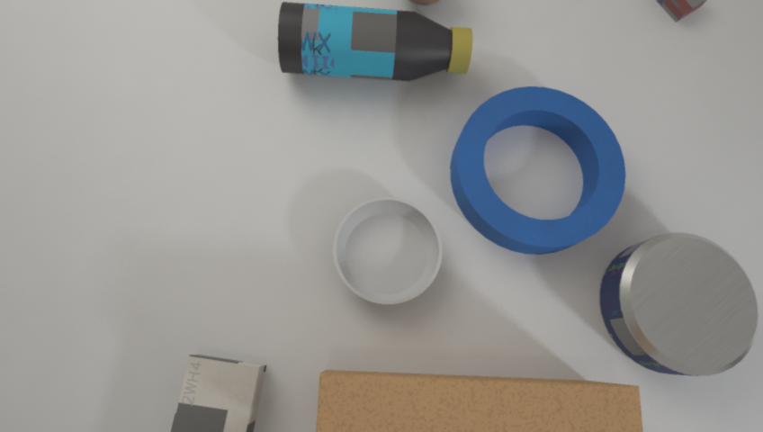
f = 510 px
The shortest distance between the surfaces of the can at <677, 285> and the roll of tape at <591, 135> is 0.022m.
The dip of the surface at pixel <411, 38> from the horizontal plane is 20°.
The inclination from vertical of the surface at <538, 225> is 90°.
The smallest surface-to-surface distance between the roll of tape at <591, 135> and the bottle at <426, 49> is 0.025m.
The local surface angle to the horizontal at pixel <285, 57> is 65°.
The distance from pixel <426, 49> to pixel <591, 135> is 0.123m.
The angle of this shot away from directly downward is 16°.
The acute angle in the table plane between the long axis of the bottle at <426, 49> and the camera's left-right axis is 3°.
